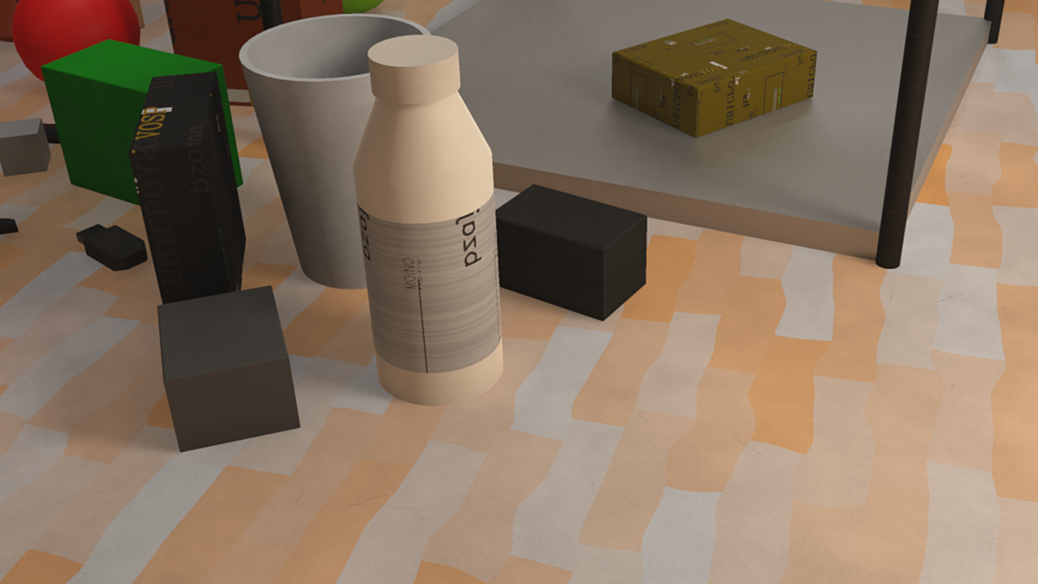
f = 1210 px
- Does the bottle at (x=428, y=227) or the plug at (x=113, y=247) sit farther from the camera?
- The plug.
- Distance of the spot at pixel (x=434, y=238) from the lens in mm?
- About 411mm.
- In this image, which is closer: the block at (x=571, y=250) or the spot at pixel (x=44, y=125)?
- The block at (x=571, y=250).
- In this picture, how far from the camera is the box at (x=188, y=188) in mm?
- About 463mm.
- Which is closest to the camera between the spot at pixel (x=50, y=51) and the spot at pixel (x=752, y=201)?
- The spot at pixel (x=752, y=201).
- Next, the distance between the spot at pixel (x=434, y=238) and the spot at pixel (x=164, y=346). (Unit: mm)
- About 106mm.
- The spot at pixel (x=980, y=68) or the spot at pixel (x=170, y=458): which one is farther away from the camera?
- The spot at pixel (x=980, y=68).
